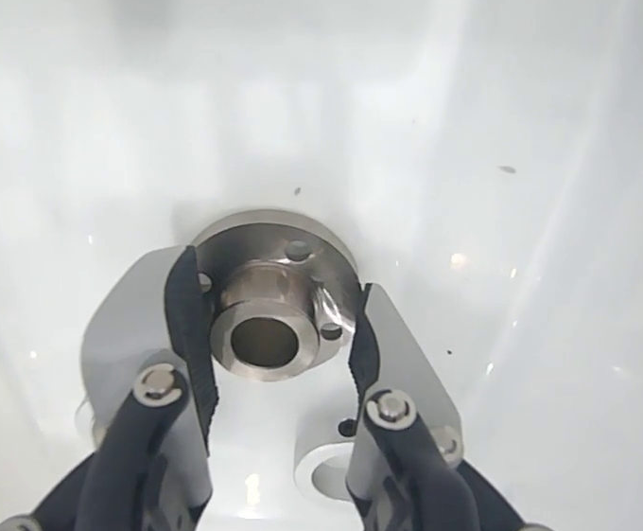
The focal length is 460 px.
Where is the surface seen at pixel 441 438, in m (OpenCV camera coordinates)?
(0.023, 0.033, 0.087)

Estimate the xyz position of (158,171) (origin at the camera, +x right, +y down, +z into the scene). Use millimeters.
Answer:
(-43, -25, 118)

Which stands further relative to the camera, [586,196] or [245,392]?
[245,392]

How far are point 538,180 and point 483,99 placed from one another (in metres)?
0.03

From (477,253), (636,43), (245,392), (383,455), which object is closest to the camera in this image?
(383,455)

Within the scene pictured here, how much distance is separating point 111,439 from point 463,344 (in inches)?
4.53

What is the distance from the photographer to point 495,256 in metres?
0.13

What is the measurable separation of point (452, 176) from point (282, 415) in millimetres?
104

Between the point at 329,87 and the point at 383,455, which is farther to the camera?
the point at 329,87

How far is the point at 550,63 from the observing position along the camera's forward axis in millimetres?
107

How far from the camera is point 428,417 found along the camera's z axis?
9.1 centimetres

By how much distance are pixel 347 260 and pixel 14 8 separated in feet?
0.33

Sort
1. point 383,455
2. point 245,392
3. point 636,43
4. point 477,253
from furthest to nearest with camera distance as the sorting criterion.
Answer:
point 245,392 → point 477,253 → point 636,43 → point 383,455

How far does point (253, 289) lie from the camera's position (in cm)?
11.8

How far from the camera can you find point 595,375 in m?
0.16

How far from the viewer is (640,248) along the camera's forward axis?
0.440ft

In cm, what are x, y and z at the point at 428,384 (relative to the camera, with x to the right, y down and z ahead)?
(2.3, 2.6, 9.9)

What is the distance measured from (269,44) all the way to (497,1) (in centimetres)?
4.9

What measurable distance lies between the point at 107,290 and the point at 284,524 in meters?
0.15

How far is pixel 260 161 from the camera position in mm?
117

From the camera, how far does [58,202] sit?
121 millimetres

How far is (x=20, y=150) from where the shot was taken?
114 mm
